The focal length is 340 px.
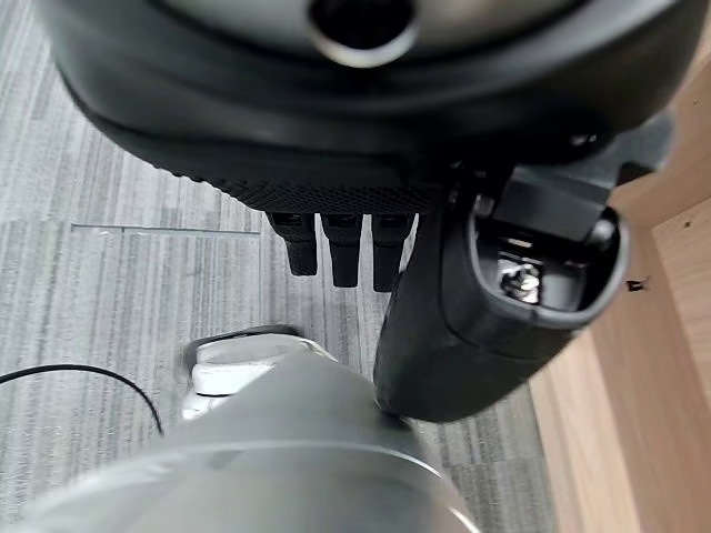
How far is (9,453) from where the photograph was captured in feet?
1.540

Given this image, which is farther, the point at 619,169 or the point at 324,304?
the point at 324,304

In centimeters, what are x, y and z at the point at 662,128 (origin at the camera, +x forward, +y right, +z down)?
(6.0, 5.2, -2.7)

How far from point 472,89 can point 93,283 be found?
698 mm

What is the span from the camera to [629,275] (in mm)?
680

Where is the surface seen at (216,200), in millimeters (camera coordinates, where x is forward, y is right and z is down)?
(641, -297, -151)

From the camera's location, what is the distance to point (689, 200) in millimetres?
631

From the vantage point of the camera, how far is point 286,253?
0.636 m

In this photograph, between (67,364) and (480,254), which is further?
(67,364)

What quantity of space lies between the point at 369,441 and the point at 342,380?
5.7cm

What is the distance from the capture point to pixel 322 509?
10.6cm

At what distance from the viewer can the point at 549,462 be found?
1.971 feet

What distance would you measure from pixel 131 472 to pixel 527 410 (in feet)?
2.105

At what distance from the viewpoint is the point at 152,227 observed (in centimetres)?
60.3

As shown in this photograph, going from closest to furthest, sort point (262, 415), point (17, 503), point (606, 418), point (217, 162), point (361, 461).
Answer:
point (217, 162) → point (361, 461) → point (262, 415) → point (17, 503) → point (606, 418)

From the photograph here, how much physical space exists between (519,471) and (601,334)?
0.957 feet

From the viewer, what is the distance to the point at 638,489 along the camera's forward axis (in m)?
0.554

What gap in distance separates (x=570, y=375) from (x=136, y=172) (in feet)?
2.857

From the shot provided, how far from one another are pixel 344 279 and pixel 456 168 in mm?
117

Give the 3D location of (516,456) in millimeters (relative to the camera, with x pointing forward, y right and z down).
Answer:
(606, 258, 318)

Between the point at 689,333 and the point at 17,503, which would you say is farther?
the point at 689,333

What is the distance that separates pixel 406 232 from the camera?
0.396 ft

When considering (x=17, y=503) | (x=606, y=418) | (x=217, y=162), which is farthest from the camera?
(x=606, y=418)
